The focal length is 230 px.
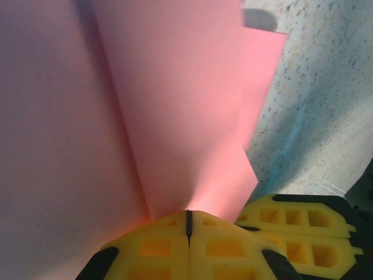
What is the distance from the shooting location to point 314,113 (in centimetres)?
14.8

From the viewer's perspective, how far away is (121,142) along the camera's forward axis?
2.50 inches

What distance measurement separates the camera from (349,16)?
11.9cm

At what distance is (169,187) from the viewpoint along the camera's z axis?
83mm

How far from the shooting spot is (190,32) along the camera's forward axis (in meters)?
0.061

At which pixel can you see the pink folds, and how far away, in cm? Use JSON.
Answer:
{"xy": [175, 116], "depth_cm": 7.0}

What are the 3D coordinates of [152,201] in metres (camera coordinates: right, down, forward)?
(-0.012, 0.022, 0.081)

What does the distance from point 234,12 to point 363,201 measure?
13.1 centimetres

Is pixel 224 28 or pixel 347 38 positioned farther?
pixel 347 38

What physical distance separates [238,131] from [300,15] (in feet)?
0.175

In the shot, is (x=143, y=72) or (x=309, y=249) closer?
(x=143, y=72)

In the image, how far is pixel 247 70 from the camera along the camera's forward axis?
0.083 metres

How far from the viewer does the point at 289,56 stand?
0.100 meters

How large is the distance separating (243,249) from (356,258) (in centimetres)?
6.8

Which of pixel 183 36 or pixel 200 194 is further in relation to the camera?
pixel 200 194

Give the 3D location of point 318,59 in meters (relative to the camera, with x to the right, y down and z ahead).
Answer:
(0.070, -0.042, 0.119)

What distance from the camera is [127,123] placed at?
0.201ft

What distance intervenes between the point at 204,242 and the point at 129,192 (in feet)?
0.092
